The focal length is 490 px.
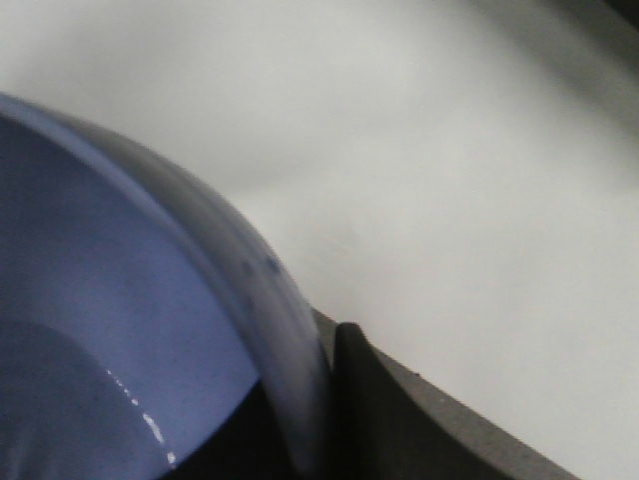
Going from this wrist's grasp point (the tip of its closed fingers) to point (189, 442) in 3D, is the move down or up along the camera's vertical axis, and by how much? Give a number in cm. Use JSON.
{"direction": "down", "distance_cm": 3.6}

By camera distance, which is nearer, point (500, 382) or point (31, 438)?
point (31, 438)

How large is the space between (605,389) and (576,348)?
0.194 ft

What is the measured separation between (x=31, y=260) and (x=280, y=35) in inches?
6.95

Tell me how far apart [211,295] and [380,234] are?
21.0cm

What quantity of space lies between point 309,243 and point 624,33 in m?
0.235

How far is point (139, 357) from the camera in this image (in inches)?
6.52

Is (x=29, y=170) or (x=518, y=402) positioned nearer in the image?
(x=29, y=170)

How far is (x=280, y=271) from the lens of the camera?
153 millimetres

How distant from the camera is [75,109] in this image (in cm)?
34.9

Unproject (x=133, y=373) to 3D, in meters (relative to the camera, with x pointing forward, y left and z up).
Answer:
(0.166, 0.064, -0.048)

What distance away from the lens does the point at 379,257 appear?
1.202ft

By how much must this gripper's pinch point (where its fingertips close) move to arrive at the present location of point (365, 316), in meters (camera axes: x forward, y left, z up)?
(0.303, -0.036, -0.043)

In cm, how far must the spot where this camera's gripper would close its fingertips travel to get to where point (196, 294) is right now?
5.9

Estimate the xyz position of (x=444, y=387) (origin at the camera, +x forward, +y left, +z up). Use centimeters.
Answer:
(46.0, -11.4, -14.8)

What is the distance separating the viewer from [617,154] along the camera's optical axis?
264mm

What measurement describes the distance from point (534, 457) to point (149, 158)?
1.497 ft

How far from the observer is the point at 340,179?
32.6cm

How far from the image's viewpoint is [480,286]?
359 millimetres

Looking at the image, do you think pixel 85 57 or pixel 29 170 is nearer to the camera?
pixel 29 170

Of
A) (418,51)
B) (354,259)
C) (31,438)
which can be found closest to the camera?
(31,438)

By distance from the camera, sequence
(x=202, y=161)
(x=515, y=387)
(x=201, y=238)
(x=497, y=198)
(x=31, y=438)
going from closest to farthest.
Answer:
(x=201, y=238) < (x=31, y=438) < (x=497, y=198) < (x=202, y=161) < (x=515, y=387)

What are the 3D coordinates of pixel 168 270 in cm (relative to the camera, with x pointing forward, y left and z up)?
(15.9, 5.0, -1.3)

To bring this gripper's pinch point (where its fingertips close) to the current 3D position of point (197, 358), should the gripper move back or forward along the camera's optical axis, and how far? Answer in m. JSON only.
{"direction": "forward", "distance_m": 0.042}

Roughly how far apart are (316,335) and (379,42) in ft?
0.628

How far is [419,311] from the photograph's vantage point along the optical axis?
1.301 ft

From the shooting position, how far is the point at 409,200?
1.059 feet
